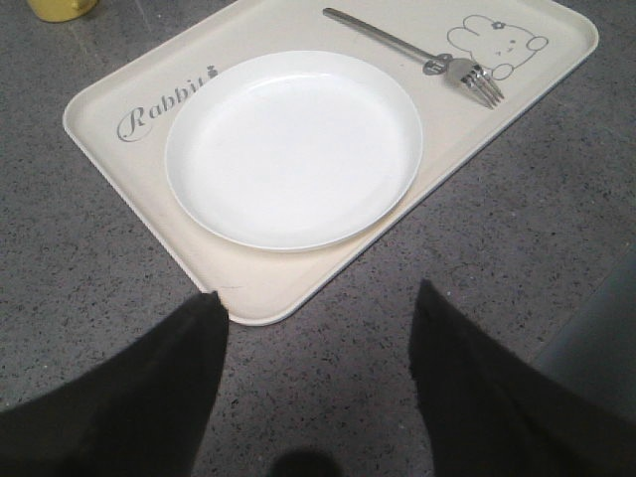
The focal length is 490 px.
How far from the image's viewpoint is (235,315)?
29.7 centimetres

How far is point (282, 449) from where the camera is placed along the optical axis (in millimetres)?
260

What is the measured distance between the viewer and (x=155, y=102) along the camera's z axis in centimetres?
40.8

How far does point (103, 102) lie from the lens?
41.1 cm

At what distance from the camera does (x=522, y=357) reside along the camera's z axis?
275 millimetres

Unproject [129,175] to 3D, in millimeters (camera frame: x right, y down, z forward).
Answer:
(-142, -31, 367)

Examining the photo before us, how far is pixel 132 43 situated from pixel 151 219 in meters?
0.208

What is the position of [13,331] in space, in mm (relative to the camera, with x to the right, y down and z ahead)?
(-192, 72, 309)

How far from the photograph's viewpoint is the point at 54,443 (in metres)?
0.062

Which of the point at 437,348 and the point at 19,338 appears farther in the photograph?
the point at 19,338

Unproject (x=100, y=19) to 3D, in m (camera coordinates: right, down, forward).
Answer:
(-0.214, -0.193, 0.482)

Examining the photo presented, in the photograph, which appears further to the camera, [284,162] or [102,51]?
[102,51]

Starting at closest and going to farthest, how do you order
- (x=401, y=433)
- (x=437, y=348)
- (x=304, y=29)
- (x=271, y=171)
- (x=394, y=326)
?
(x=437, y=348)
(x=401, y=433)
(x=394, y=326)
(x=271, y=171)
(x=304, y=29)

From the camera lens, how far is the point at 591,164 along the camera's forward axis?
13.42 inches

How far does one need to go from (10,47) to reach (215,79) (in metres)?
0.235

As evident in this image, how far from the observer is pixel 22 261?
0.336m

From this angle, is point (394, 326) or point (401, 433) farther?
point (394, 326)

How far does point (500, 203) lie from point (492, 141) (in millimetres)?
55

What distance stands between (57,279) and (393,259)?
22.2 cm

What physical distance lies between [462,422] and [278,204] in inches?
10.14

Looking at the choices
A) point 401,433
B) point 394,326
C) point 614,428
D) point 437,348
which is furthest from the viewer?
point 394,326

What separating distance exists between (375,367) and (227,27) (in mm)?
336

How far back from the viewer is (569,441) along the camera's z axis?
6.4 cm
